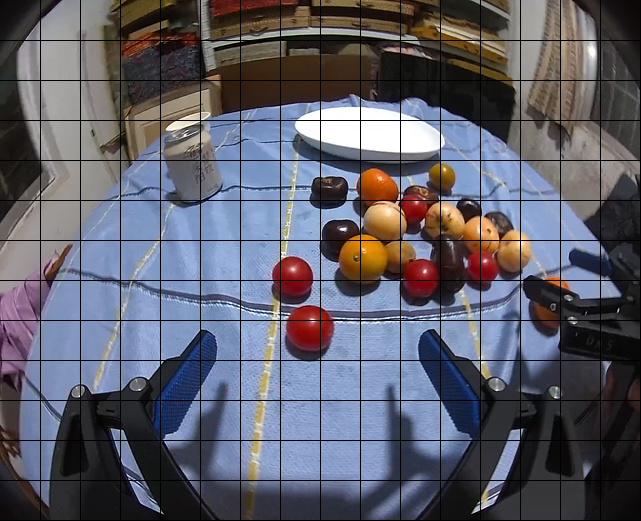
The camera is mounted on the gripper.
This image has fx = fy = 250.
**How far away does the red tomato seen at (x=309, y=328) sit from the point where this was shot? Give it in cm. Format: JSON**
{"result_cm": 14.6}

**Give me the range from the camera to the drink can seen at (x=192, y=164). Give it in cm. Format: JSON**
{"result_cm": 24.3}

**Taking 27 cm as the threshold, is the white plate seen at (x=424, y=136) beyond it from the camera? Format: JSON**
{"result": true}

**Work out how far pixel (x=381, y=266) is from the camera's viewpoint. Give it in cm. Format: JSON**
{"result_cm": 17.8}

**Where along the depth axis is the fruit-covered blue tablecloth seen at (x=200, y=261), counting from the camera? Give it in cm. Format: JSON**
{"result_cm": 21.6}

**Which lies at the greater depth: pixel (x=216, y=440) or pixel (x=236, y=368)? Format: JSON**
{"result": "pixel (x=236, y=368)"}

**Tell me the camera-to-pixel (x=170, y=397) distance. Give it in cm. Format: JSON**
{"result_cm": 6.3}

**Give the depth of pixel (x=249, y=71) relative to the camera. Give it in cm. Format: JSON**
{"result_cm": 98.6}

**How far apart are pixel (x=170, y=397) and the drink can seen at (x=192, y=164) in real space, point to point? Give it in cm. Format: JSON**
{"result_cm": 26.0}

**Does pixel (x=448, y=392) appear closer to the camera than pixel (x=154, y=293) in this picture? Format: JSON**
{"result": true}

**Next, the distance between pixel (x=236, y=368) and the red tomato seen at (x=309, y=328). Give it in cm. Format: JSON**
{"result_cm": 6.0}

